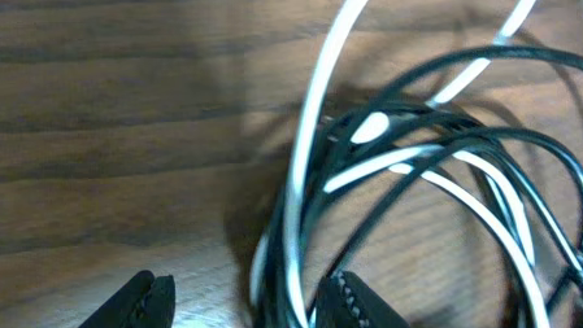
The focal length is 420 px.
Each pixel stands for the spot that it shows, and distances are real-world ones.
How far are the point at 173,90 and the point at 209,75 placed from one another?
12 millimetres

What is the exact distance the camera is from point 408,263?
0.155m

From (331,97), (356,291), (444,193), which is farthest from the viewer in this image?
(444,193)

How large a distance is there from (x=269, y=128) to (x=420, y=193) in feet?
0.207

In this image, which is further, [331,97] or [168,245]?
[331,97]

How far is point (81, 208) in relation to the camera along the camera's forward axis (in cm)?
10.6

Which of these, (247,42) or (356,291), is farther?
(247,42)

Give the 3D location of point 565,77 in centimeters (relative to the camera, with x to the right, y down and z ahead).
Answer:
(11.9, -3.8, 19.5)

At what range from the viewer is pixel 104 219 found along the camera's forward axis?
0.356 ft

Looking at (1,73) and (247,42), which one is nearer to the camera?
(1,73)

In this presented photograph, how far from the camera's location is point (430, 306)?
16.0 cm

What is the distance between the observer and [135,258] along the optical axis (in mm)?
112

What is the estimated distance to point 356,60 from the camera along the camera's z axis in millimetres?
145

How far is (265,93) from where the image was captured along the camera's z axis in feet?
0.425

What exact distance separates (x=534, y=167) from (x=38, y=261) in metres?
0.186

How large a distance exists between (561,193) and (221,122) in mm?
155

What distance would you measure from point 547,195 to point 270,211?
128 millimetres

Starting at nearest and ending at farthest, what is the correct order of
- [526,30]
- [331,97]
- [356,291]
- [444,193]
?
[356,291]
[331,97]
[444,193]
[526,30]

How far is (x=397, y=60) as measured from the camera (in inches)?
6.02

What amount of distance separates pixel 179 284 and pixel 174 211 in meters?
0.021

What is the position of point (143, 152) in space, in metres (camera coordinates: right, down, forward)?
(-0.041, -0.003, 0.113)

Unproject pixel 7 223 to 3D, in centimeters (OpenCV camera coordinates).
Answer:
(-7.1, 1.5, 9.8)

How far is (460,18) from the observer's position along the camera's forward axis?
6.55 inches
